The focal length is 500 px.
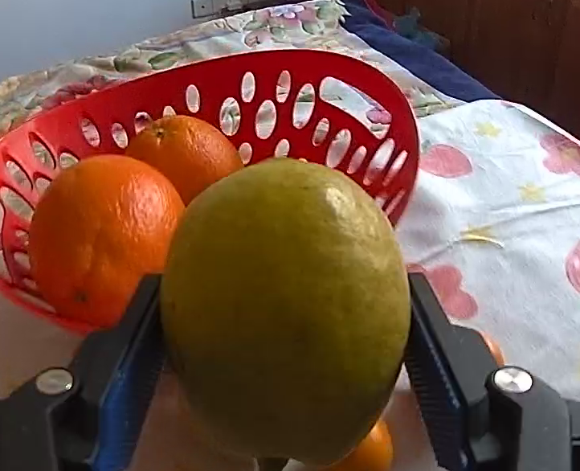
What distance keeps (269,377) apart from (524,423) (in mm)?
46

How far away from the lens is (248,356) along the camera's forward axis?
0.09 m

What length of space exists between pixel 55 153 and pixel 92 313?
151 mm

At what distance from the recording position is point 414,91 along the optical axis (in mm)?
1012

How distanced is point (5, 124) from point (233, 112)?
2.923 feet

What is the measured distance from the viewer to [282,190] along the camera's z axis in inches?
3.83

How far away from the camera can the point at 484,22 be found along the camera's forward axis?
149.2 cm

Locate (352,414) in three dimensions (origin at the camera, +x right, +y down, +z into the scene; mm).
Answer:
(12, 36, 94)

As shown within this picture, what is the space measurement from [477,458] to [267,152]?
29.3cm

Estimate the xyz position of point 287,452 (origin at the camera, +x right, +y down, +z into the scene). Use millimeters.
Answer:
(-1, 45, 96)

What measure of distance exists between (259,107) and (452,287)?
18.0 cm

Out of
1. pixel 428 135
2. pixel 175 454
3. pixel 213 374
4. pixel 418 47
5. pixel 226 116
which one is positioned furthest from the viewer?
pixel 418 47

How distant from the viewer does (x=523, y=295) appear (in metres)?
0.28

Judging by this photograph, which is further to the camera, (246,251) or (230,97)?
(230,97)

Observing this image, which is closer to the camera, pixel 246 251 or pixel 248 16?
pixel 246 251

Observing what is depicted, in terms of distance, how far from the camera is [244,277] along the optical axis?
9.1 cm

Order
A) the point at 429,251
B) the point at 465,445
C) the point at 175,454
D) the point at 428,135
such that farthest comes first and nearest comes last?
the point at 428,135
the point at 429,251
the point at 175,454
the point at 465,445

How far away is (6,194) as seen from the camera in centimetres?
25.5

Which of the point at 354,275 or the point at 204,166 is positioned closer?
the point at 354,275

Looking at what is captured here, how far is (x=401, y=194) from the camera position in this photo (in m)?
0.22

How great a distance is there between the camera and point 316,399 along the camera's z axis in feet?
0.30

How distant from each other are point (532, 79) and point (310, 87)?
4.565 feet

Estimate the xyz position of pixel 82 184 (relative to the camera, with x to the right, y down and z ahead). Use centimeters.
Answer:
(-9.0, -2.0, 19.9)
